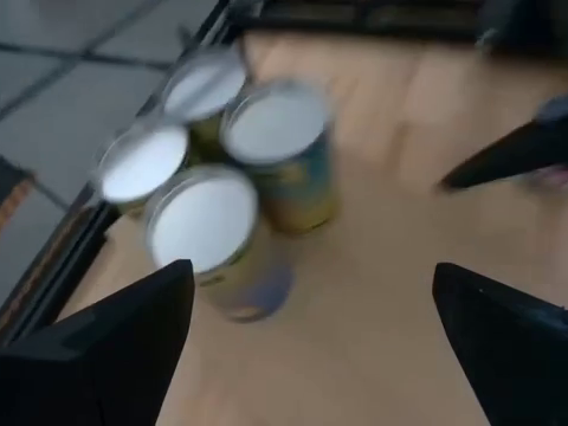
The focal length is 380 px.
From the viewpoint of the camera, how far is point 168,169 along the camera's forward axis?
0.230m

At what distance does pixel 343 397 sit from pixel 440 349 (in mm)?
69

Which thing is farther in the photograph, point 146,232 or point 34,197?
point 34,197

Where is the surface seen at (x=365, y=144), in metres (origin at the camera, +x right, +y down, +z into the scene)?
(0.081, -0.068, 0.382)

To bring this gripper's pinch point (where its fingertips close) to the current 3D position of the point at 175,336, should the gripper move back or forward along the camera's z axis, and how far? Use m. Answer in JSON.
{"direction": "back", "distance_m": 0.019}

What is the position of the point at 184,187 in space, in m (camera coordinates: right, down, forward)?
(-0.058, -0.015, 0.222)

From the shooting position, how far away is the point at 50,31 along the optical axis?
2410 mm

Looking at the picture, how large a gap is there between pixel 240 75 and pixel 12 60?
8.992 feet

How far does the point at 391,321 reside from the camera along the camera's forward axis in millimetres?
257

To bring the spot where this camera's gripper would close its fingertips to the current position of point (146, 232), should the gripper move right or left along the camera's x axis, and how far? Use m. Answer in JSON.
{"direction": "left", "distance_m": 0.087}

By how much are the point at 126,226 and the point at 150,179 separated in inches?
5.09

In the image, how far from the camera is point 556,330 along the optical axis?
67mm

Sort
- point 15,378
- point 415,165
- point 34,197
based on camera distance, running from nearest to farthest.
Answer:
point 15,378, point 415,165, point 34,197

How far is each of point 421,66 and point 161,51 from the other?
6.345 feet

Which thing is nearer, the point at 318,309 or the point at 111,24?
the point at 318,309

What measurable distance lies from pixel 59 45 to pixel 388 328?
270.4cm

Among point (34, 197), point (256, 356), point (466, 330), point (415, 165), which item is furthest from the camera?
point (34, 197)

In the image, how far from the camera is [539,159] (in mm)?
155

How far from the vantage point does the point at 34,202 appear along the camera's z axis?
5.388 ft

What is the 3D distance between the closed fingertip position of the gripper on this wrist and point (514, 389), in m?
0.051

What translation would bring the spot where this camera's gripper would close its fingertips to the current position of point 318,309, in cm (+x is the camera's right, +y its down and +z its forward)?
(1.3, 4.8, 16.1)

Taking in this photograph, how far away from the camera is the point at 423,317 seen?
0.255m

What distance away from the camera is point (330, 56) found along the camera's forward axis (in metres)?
0.459

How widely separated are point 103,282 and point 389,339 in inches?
10.36

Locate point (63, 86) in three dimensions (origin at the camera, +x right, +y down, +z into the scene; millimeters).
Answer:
(-1188, -678, 2065)

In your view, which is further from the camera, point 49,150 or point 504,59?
point 49,150

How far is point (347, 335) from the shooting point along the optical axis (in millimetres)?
258
